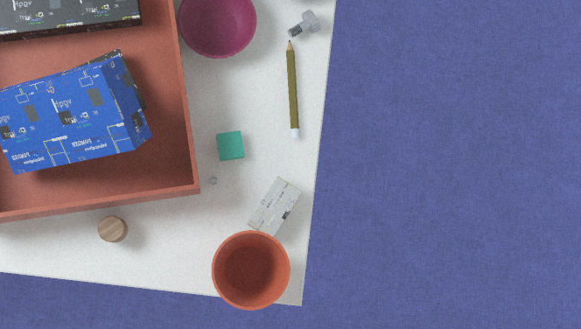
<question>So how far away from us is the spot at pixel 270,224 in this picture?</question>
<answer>~911 mm</answer>
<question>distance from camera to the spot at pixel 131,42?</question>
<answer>~949 mm</answer>
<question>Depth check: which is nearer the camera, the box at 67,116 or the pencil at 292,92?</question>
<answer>the box</answer>
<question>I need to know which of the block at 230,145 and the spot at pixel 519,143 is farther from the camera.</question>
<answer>the spot at pixel 519,143</answer>
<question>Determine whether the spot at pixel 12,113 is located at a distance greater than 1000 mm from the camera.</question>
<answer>no</answer>
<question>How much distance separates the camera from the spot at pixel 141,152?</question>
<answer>~934 mm</answer>
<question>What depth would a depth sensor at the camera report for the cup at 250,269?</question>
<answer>~928 mm</answer>
